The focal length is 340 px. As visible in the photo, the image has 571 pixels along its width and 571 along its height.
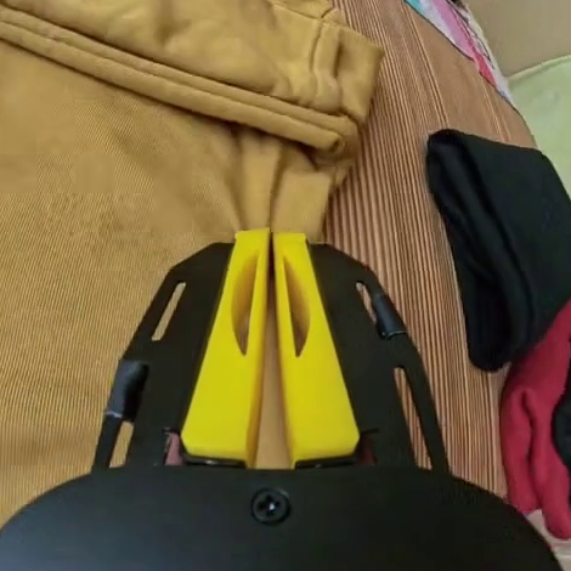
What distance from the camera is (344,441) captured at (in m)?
0.065

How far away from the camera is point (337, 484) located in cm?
5.3

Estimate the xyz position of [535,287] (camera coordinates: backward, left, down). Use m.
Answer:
(-0.300, -0.259, 0.009)

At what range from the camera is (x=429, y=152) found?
32.3 cm

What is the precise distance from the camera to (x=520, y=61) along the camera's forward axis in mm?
1326

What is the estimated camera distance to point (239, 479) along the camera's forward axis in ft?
0.173

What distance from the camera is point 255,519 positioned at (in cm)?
4.8

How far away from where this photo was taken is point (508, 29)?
1.154 meters

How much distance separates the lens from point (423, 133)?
35.5 centimetres

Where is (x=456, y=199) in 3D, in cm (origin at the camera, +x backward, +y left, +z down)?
(-32.1, -17.9, -8.5)

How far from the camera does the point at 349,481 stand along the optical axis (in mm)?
53

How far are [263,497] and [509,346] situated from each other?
34.3 cm

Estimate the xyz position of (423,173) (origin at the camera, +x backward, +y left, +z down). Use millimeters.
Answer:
(-332, -149, -116)

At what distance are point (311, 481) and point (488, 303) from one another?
334 millimetres
